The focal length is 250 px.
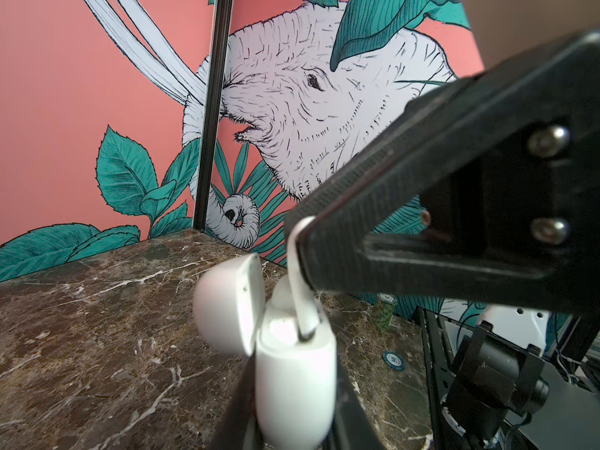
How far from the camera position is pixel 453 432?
0.36 m

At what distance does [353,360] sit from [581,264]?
44.4 cm

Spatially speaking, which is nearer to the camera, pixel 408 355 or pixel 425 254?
pixel 425 254

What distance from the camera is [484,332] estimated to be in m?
0.34

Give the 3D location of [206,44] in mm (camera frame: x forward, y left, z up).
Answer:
(724, 279, 500)

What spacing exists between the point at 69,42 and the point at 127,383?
1.860 feet

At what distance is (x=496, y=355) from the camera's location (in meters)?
0.32

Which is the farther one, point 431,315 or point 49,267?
point 431,315

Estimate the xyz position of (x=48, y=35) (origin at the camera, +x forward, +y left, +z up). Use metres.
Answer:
(0.421, 0.446, 0.315)

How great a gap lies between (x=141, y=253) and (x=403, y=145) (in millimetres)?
689

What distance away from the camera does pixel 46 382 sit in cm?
30.0

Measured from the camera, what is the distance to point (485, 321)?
34.0cm

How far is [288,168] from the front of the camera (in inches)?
29.51

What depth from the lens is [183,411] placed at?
1.018 ft

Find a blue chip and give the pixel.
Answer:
(393,359)

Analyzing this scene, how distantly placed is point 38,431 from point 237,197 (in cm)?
64.4

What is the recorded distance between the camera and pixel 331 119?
0.68m

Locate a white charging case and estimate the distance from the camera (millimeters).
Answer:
(296, 373), 58 millimeters

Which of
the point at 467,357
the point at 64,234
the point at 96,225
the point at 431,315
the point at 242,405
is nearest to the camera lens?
the point at 242,405
